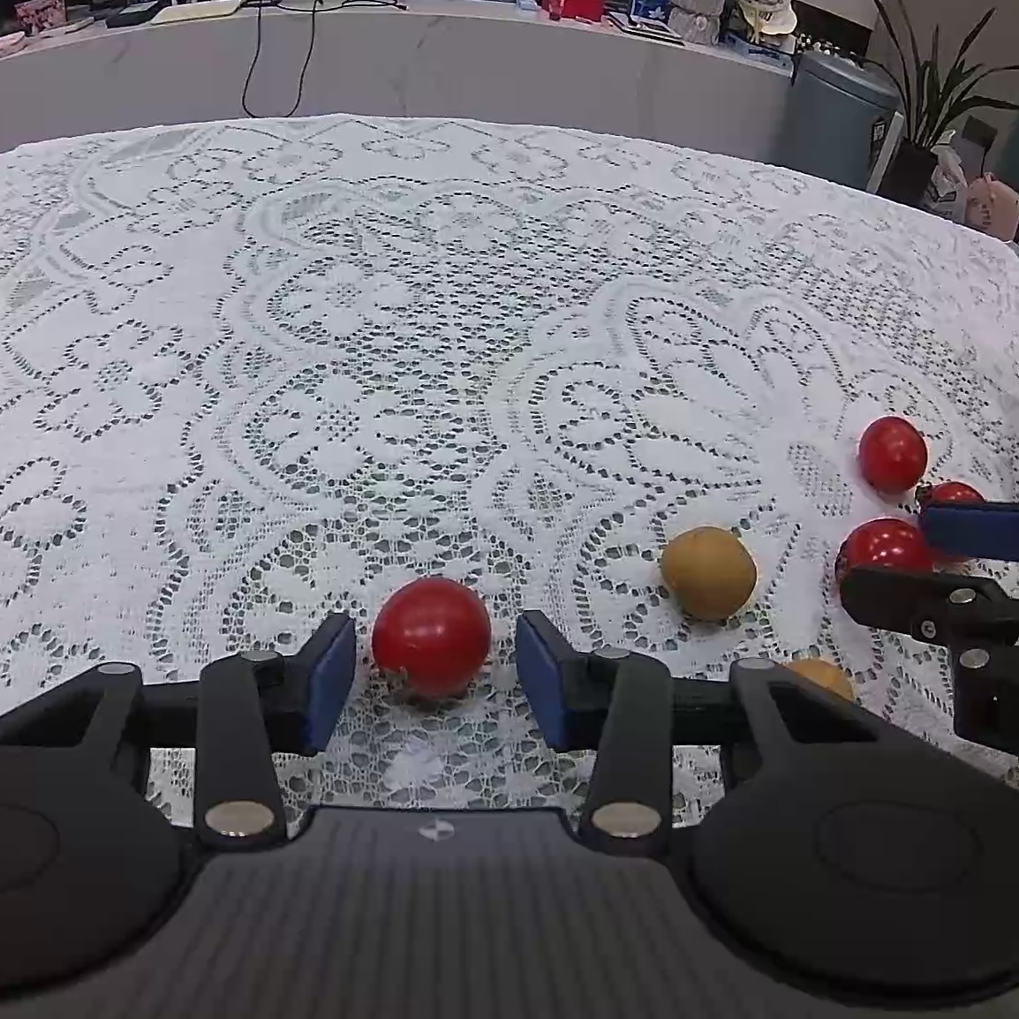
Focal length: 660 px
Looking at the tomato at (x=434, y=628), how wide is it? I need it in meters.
0.027 m
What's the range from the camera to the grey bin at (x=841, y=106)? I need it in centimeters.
106.0 cm
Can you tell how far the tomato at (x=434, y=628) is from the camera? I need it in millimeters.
152 mm
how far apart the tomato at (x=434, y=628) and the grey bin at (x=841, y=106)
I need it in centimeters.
150.3 cm
